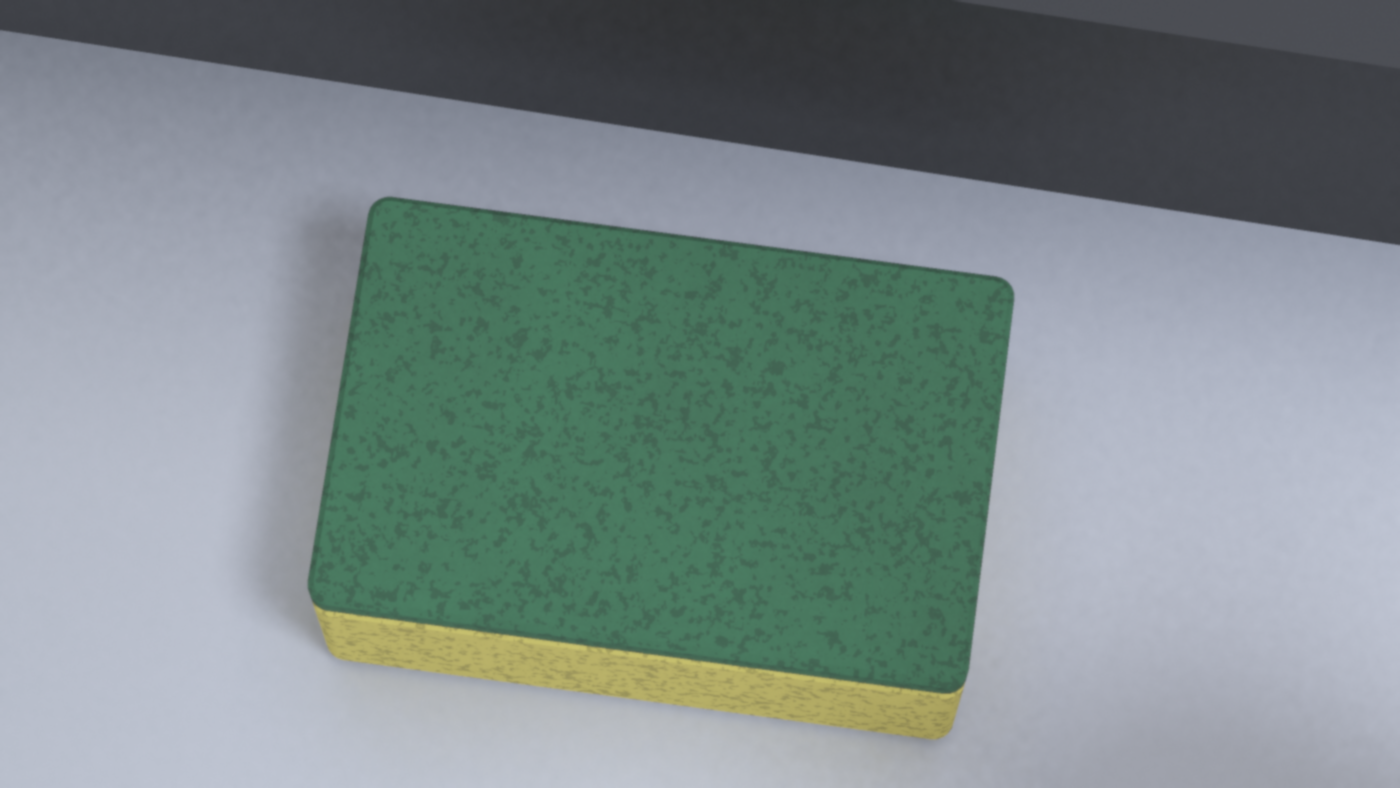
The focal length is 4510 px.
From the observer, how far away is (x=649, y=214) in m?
0.70

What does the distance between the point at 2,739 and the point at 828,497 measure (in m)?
0.13

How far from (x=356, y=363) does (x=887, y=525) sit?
8.0 cm

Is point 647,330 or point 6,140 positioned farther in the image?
point 6,140

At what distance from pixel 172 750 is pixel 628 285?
0.328 ft

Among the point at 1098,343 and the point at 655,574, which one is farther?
the point at 1098,343

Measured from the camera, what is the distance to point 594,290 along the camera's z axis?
655 millimetres

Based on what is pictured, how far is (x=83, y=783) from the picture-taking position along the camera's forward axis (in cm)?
67.5

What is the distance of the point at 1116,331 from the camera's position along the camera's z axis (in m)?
0.69

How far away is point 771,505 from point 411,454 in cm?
5.2

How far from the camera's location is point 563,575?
64.3 centimetres

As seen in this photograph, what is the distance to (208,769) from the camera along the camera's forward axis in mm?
676

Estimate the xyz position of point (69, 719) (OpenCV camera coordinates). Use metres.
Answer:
(-0.095, 0.049, 0.678)

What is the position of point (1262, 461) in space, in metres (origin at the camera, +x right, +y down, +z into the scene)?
(0.086, 0.010, 0.689)

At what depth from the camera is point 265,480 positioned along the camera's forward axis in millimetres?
688

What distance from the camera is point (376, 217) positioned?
658 mm

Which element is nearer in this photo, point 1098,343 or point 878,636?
point 878,636
